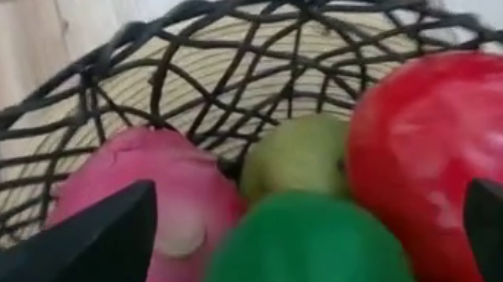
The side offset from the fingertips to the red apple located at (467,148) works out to 45 millimetres to the right.
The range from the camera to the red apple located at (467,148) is 130 millimetres.
